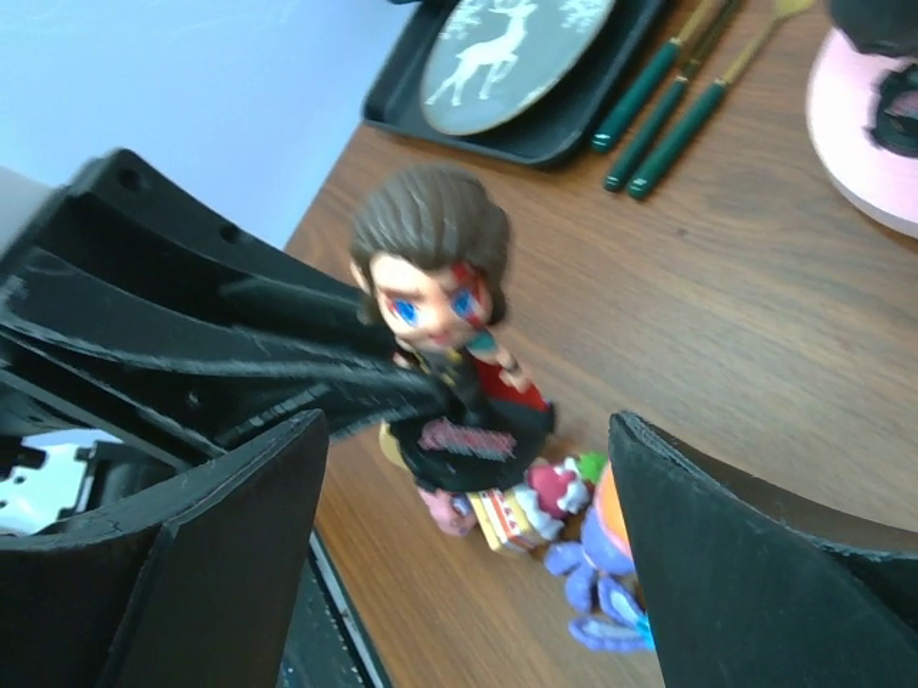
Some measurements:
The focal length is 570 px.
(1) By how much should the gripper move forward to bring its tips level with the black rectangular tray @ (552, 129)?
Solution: 12.7in.
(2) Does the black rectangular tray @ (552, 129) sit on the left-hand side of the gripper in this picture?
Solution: No.
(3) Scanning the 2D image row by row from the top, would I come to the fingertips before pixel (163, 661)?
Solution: Yes.
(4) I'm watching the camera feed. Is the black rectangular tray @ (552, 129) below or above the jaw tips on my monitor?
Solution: Above.
